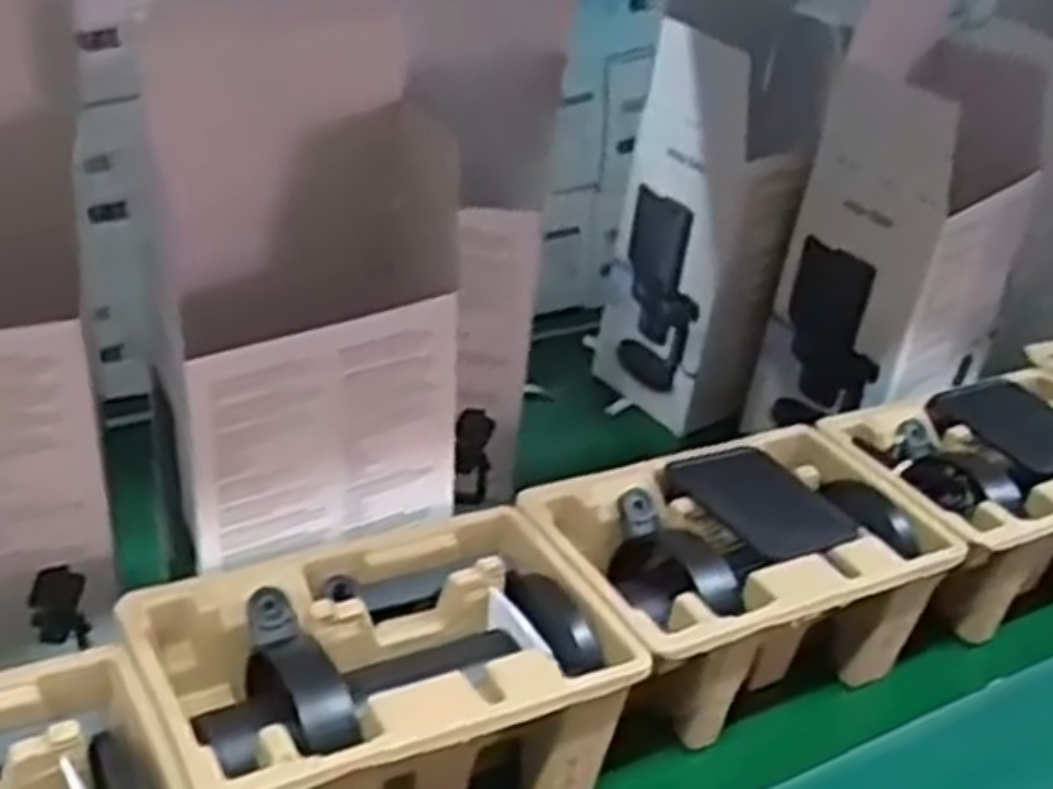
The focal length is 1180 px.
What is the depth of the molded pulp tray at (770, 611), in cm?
70.0
